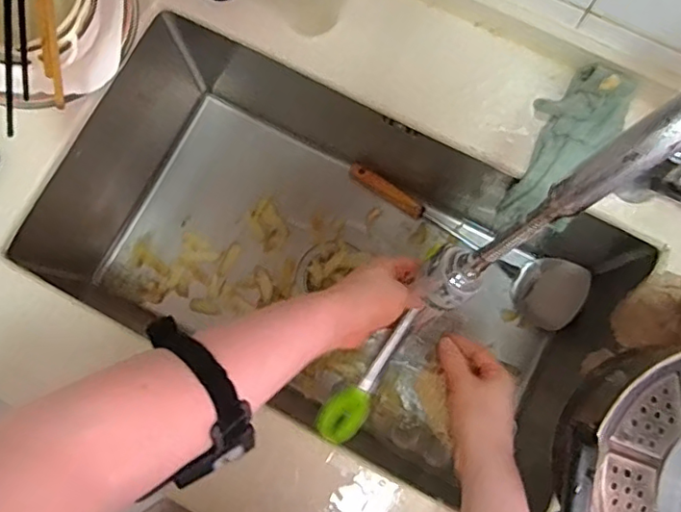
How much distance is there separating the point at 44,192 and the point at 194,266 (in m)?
0.243

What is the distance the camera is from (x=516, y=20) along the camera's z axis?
61.6 cm

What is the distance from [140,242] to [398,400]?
0.436 meters

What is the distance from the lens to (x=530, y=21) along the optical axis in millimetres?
609

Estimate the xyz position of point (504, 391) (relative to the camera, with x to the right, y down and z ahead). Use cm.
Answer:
(14.3, 11.8, 50.2)

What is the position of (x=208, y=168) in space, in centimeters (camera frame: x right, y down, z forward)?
(-19.8, -13.0, 85.8)

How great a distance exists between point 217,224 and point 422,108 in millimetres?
366

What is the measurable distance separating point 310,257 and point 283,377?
0.393 meters

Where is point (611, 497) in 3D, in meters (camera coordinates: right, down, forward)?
(0.218, 0.194, 0.462)

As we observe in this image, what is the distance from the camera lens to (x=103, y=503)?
0.325 metres

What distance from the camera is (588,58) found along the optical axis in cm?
60.0

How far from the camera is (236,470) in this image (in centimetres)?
56.2

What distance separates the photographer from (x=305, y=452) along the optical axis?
564 mm

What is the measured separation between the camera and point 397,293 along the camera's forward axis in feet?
1.668

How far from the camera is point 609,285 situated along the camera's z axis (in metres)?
0.744

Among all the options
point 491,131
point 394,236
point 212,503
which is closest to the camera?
point 212,503

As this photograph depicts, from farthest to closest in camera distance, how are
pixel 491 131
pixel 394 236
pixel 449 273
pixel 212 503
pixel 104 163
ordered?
1. pixel 394 236
2. pixel 104 163
3. pixel 491 131
4. pixel 212 503
5. pixel 449 273

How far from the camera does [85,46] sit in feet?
1.977

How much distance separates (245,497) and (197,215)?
0.436m

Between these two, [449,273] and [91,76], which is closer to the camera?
[449,273]

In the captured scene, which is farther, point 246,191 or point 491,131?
point 246,191

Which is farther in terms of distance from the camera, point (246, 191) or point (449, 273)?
point (246, 191)

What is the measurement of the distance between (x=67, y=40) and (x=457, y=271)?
0.411 metres
